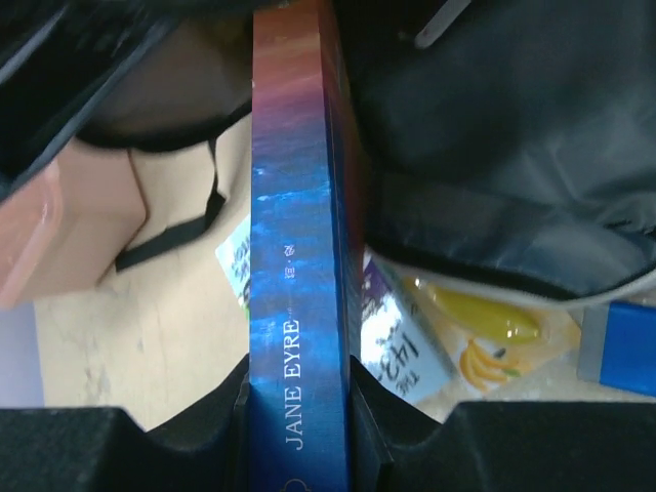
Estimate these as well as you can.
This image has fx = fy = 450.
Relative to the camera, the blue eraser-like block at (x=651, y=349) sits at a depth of 21 centimeters.
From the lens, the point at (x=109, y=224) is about 49 centimeters away.
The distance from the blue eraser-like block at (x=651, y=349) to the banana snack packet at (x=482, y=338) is 9 centimeters.
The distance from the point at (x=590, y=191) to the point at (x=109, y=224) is 46 centimeters.
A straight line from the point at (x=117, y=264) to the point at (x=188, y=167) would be 19 centimeters long.
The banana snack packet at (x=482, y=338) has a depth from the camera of 28 centimeters.
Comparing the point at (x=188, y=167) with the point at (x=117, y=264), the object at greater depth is the point at (x=117, y=264).
